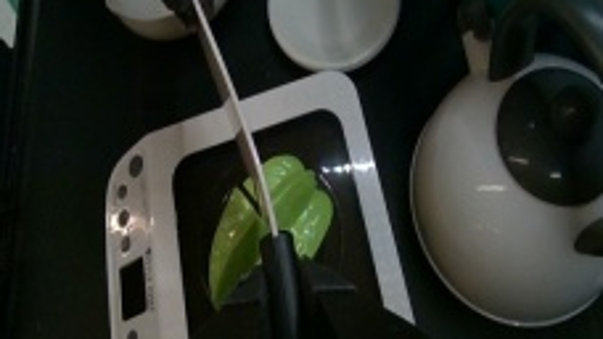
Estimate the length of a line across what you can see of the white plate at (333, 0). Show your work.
Physical size ≈ 10.4 cm
Endpoints: (268, 0), (400, 0)
Size in pixels = 400 - 268 = 132 px
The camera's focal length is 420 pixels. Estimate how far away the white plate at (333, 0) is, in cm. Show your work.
Depth = focal length × physical size / size in pixels = 420 × 10.4 / 132 = 33.1 cm
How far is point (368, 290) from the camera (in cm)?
24.8
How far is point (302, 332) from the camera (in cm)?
11.5
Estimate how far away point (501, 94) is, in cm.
22.7
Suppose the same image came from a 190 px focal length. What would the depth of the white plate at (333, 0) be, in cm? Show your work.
Depth = focal length × physical size / size in pixels = 190 × 10.4 / 132 = 15.0 cm
